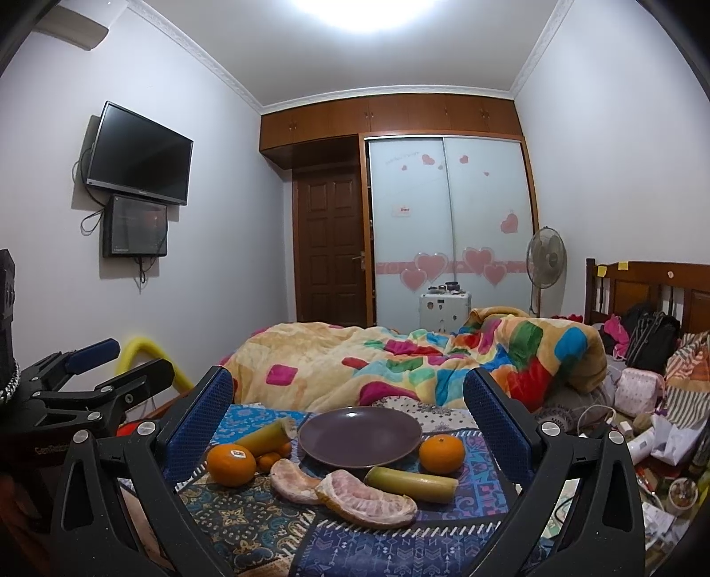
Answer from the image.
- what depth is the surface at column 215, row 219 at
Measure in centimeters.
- about 180.6 centimeters
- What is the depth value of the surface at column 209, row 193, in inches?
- about 67.1 inches
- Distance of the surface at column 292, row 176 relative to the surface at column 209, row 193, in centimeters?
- about 148.9 centimeters
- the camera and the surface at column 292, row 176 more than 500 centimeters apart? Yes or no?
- no
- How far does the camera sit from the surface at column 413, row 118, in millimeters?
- about 2046 millimeters
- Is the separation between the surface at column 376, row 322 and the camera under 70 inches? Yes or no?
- no
